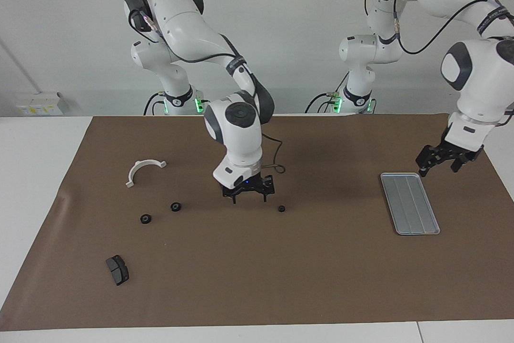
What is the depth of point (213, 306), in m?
0.804
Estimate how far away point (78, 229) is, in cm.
92.6
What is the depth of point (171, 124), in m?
1.208
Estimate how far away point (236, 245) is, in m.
0.906
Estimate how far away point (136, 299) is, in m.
0.809
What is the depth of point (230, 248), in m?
0.900
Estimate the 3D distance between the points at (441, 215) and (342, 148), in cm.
41.4
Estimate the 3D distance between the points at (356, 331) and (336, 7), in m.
1.468
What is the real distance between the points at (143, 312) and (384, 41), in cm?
118.7
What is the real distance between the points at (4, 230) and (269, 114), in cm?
91.7
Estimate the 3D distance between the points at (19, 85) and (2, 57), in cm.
18.4
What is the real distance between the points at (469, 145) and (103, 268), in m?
0.988
